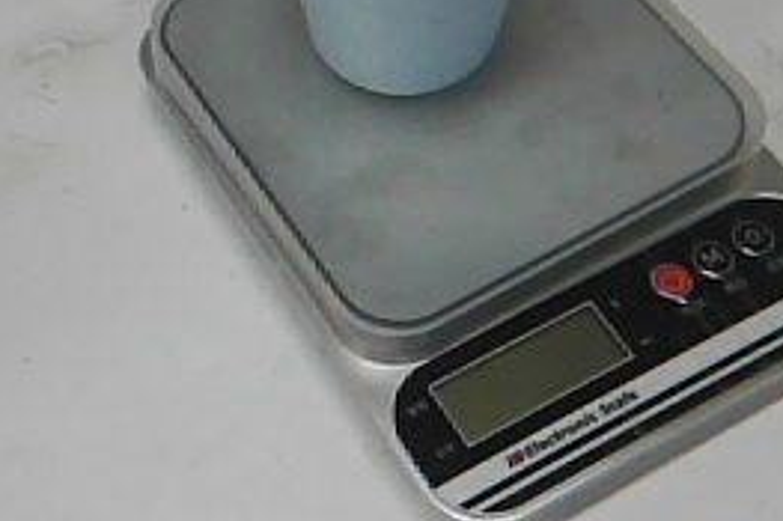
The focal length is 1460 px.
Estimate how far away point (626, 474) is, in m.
0.39
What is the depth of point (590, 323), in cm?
40.2
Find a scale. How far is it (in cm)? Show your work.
Pixel: (558, 260)
Edges: (304, 305), (704, 45)
Span in pixels = sqrt((704 - 304)^2 + (305 - 45)^2) = 477 px
Physical span: about 14.3 cm
Depth = focal length * physical span / span in pixels = 1460 * 14.3 / 477 = 43.8 cm
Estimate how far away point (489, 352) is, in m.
0.40
